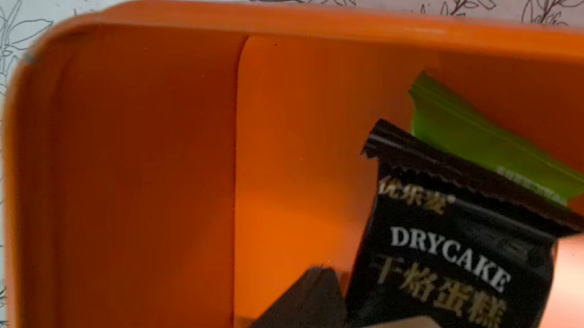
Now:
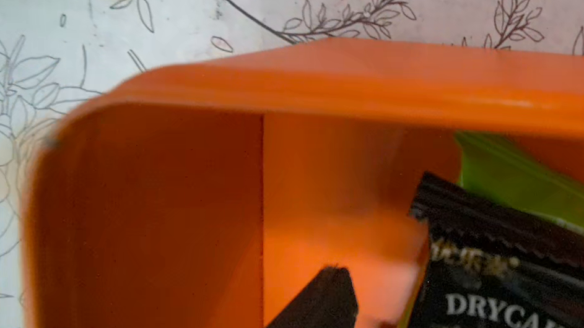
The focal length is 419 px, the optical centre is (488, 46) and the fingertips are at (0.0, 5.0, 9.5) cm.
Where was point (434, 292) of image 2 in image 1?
[380, 224]
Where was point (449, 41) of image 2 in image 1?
[408, 8]
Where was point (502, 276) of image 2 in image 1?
[440, 211]
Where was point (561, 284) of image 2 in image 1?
[492, 222]
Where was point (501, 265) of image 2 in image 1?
[440, 201]
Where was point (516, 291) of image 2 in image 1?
[453, 226]
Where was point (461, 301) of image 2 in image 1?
[404, 234]
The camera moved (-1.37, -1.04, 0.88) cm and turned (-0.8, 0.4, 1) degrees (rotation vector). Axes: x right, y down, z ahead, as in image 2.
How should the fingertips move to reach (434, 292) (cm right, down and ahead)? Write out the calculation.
Same point in image 1: (380, 224)
Lens distortion: small
Corrected for the turn = (380, 224) rotated by (0.8, -0.4, -1) degrees = (381, 219)
Shift in y = 219 − 292 = -73 px
Pixels from centre = 219 − 46 = 173 px
Depth = (focal length × move down − pixels from centre × move ahead) ÷ shift = (419 × (-1.04) − 173 × 0.88) ÷ (-73) = (-435.76 − 152.24) ÷ (-73) = -588 ÷ (-73) = 8.1 cm
Right of the camera ≈ -1.0 cm
Down from the camera ≈ 4.4 cm
From the fingertips = (right, down, depth) − fingertips = (-1.0, 4.4, 8.1) − (0.0, 5.0, 9.5) = (-1.0, -0.6, -1.4) cm
Between the fingers? maybe
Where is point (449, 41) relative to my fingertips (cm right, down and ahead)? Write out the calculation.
Same point in image 1: (408, 8)
Lens distortion: small
Corrected for the turn = (408, 8) rotated by (0.8, -0.4, -1) degrees = (404, 3)
Shift in x = 404 − 449 = -45 px
Pixels from centre = 404 − 488 = -84 px
Depth = (focal length × move right − pixels from centre × move ahead) ÷ shift = (419 × (-1.37) − (-84) × 0.88) ÷ (-45) = (-574.03 − (-73.92)) ÷ (-45) = -500.11 ÷ (-45) = 11.1 cm
Right of the camera = (x − centre x) × depth ÷ focal length = (449 − 488) × 11.1 ÷ 419 = -1.0 cm
Down from the camera = (y − centre y) × depth ÷ focal length = (41 − 46) × 11.1 ÷ 419 = -0.1 cm
From the fingertips = (right, down, depth) − fingertips = (-1.0, -0.1, 11.1) − (0.0, 5.0, 9.5) = (-1.0, -5.1, 1.6) cm
Between the fingers? no
